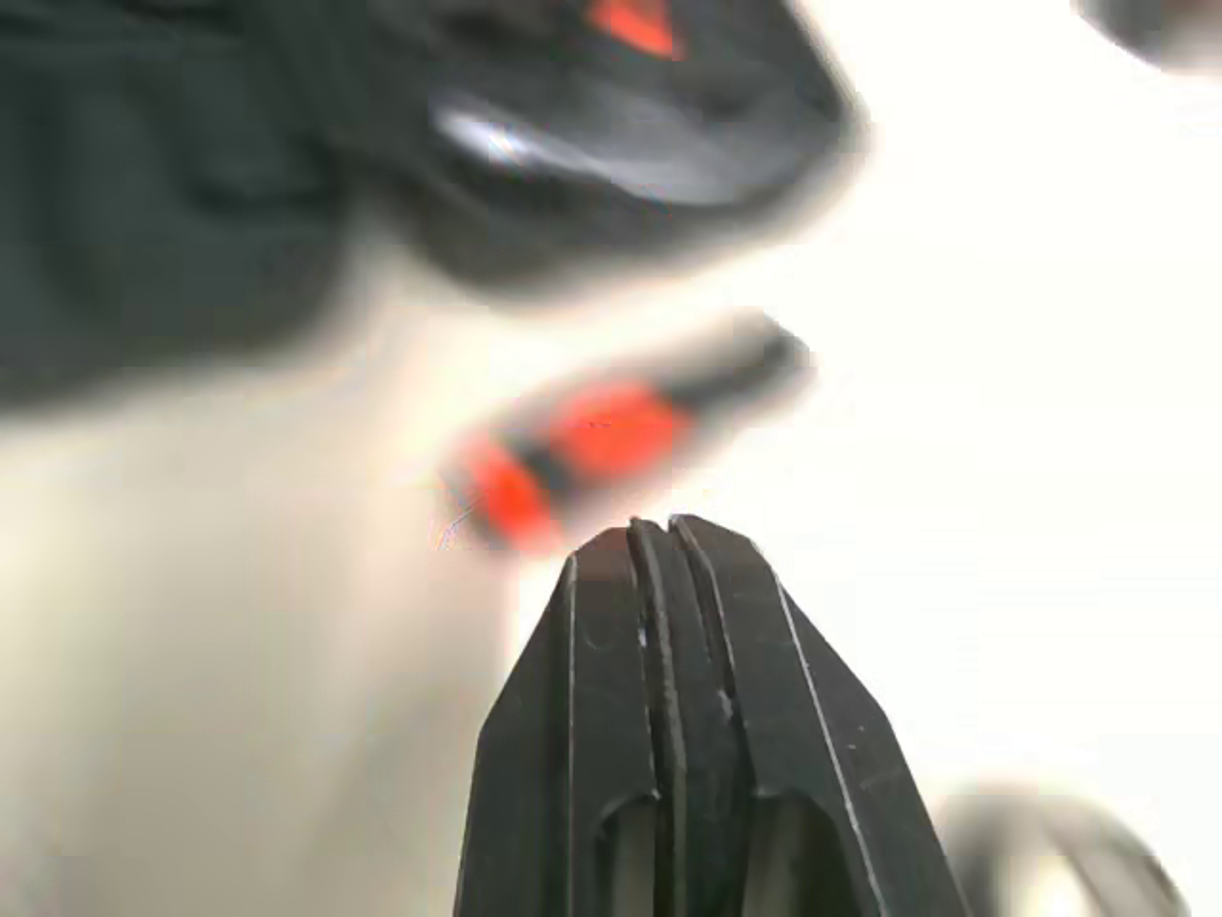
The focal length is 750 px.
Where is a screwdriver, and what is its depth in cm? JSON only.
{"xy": [524, 478], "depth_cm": 16.8}
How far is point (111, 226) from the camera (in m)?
0.158
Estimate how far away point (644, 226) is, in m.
0.195
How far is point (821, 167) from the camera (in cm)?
21.2
